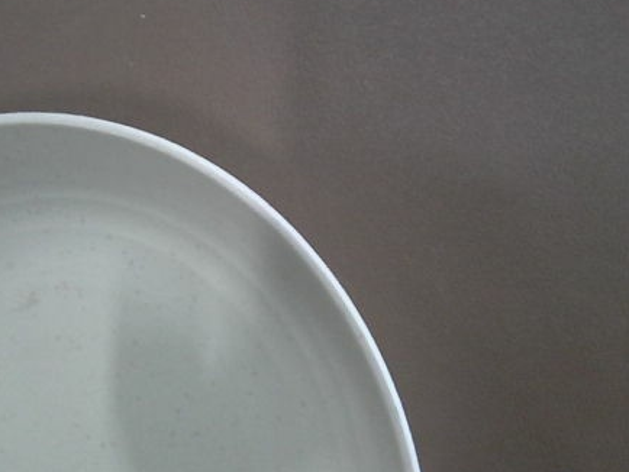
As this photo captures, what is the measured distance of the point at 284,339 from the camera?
175 mm

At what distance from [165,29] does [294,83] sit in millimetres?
42

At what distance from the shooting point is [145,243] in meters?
0.184

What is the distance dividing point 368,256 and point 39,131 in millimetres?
92

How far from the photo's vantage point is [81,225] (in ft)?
0.610

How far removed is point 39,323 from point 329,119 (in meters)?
0.101

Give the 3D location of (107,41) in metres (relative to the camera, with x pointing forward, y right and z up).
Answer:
(0.194, -0.061, 0.058)

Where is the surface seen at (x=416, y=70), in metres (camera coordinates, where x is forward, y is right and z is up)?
(0.180, 0.027, 0.044)

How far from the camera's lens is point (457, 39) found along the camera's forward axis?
0.178 metres

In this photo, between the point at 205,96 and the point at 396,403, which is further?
the point at 205,96

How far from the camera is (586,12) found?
0.174 meters

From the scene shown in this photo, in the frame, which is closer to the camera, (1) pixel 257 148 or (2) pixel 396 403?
(2) pixel 396 403

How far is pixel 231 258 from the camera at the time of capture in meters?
0.177

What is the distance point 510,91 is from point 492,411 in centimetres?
8.2

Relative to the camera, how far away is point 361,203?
18.1cm

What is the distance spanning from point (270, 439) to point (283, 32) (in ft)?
0.363

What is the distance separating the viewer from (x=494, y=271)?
0.175 m

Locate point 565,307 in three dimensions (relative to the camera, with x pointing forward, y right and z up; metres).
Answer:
(0.172, 0.062, -0.018)

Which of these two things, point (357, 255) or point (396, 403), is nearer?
point (396, 403)

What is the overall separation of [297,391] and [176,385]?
34 millimetres

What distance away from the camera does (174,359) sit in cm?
18.2
